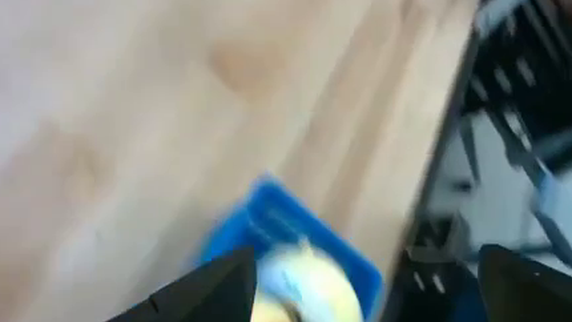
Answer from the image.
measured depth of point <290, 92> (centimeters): 34
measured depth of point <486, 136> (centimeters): 203
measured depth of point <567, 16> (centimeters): 62
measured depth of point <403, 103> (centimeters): 42
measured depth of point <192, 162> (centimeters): 28
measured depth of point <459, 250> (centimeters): 34
